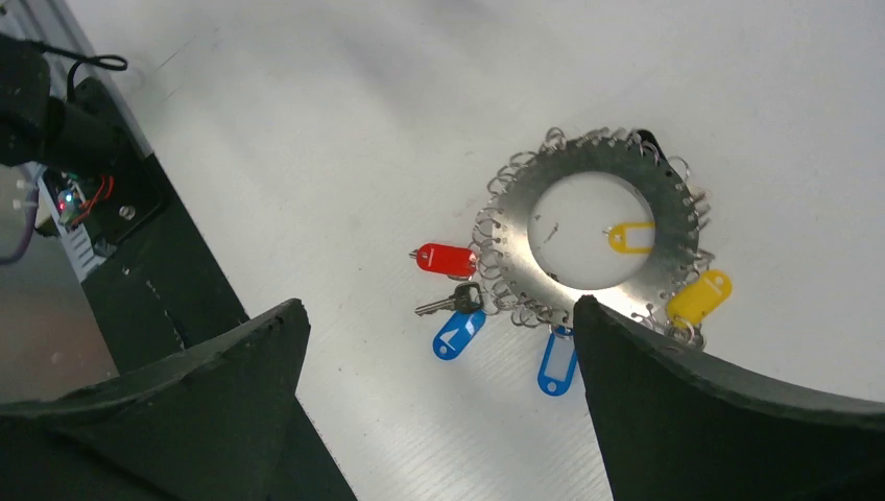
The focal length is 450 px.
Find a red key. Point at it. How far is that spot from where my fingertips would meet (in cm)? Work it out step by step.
Where the fingertips would meet: pixel (439, 308), depth ≈ 14.9 cm
Red key: pixel (447, 260), depth ≈ 34.2 cm
Ahead = object depth - fingertip depth = 34.2 - 14.9 = 19.3 cm
Right of the fingertips ≈ 0.4 cm
Down from the fingertips ≈ -1.3 cm
Total distance = sqrt(ahead^2 + right^2 + down^2) = sqrt(19.3^2 + 0.4^2 + (-1.3)^2) = 19.3 cm
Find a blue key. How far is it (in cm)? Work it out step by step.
Pixel: (465, 324)
Opposite edges: (438, 357), (474, 312)
Size in the image = sqrt((474 - 438)^2 + (357 - 312)^2) = 58 px
Actual size ≈ 4.2 cm
Distance from the camera = focal length * actual size / size in the image = 450 * 4.2 / 58 = 32.6 cm
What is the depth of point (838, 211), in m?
0.288
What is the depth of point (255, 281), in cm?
37.8
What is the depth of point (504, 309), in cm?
32.2
